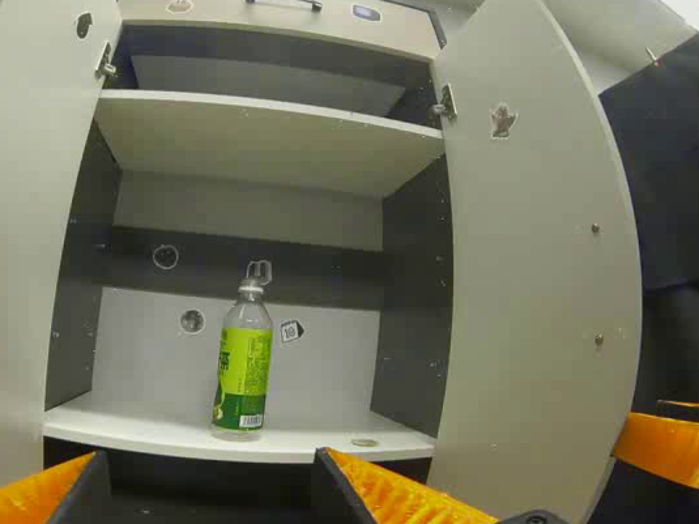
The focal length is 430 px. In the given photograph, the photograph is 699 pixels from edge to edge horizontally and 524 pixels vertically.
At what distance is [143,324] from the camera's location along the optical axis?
23.53 inches

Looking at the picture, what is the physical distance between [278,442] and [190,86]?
2.060ft

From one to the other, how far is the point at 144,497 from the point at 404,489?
0.61 meters

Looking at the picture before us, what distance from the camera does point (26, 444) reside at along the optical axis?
265mm

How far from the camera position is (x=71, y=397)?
45.1 centimetres

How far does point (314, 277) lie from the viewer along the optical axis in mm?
697

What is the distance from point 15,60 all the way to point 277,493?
0.74 meters

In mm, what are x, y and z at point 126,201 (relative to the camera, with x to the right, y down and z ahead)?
(-357, -115, 612)

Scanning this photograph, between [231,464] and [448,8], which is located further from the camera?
[448,8]

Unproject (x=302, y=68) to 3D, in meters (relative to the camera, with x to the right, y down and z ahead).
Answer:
(-0.053, -0.339, 0.594)

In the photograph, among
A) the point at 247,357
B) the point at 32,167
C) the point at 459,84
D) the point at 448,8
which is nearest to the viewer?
the point at 32,167

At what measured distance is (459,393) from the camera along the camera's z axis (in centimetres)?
44.8

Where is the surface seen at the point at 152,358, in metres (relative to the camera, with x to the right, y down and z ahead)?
(-0.303, 0.175, 0.596)

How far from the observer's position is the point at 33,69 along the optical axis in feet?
0.74

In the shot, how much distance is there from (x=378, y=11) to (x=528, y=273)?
0.51 meters

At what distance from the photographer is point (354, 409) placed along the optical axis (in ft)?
2.29

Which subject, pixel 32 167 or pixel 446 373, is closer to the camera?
pixel 32 167

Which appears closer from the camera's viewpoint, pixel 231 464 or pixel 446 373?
pixel 446 373

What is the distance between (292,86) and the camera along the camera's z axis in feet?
2.12

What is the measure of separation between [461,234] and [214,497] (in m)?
0.59

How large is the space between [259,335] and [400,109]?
1.595ft

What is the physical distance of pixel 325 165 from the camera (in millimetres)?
626

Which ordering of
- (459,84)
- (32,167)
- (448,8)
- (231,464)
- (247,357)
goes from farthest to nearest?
1. (448,8)
2. (231,464)
3. (459,84)
4. (247,357)
5. (32,167)
